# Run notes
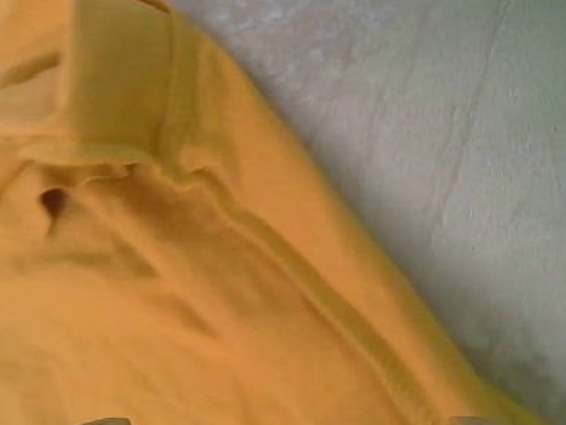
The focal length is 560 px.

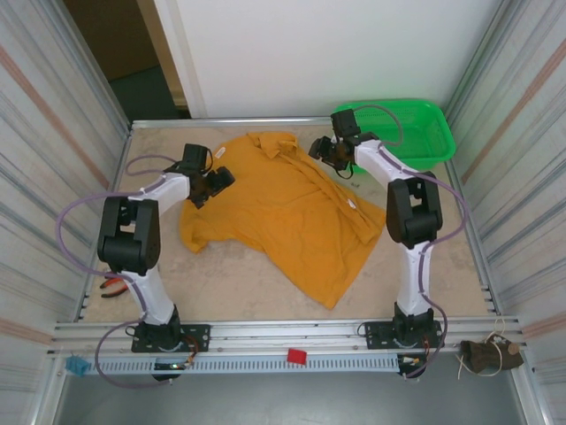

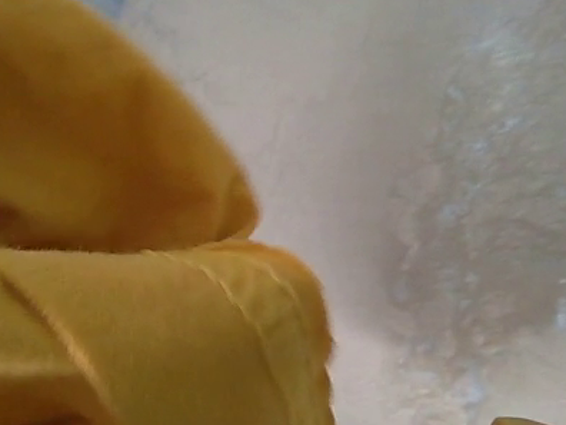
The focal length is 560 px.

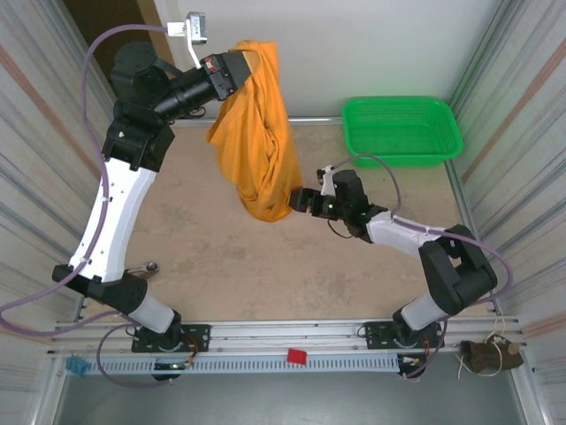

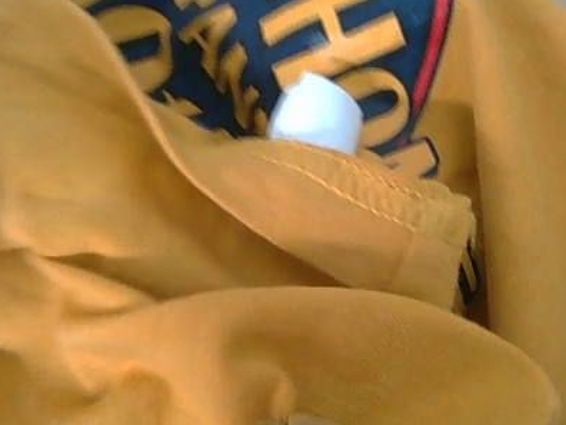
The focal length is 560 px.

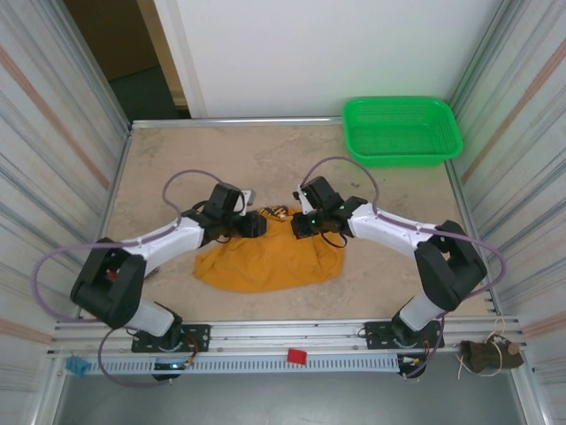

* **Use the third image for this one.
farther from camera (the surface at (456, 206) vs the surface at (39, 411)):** surface at (456, 206)
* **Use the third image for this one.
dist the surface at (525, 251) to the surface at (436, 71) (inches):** 4
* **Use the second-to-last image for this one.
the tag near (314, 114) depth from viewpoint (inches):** 5
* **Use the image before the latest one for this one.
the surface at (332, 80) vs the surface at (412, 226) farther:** surface at (332, 80)
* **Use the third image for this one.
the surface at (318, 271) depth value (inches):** 11
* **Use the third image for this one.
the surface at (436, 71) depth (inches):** 11
